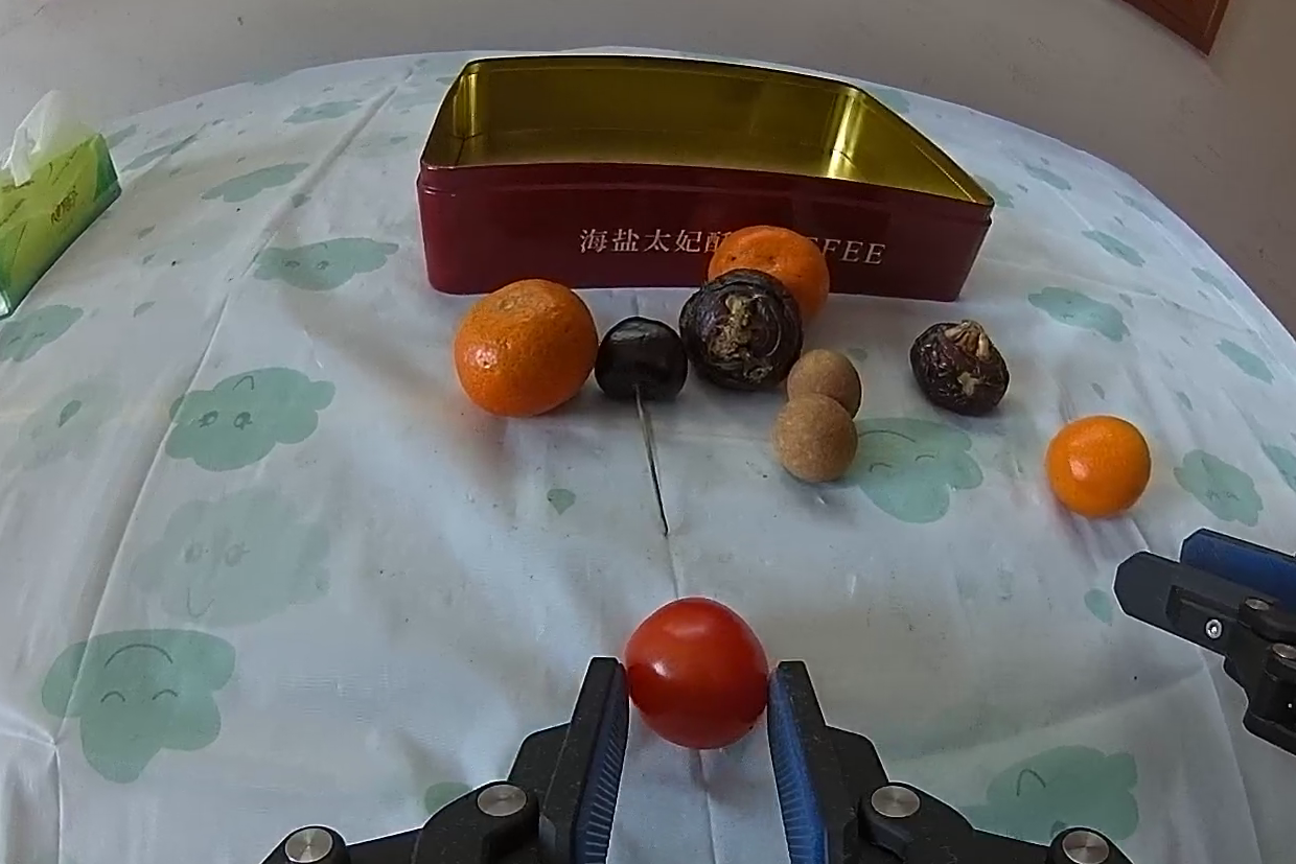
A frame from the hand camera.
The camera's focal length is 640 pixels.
Question: With fake shallow focus locked on the nearest part of the scene, which of the dark cherry at <641, 360> or the small red tomato at <698, 674> would look softer?
[A] the small red tomato
[B] the dark cherry
Answer: B

Question: If the rule is 'grab the small red tomato at <698, 674> unless it is closer to the camera than the dark cherry at <641, 360>', should the small red tomato at <698, 674> be grabbed?
[A] yes
[B] no
Answer: B

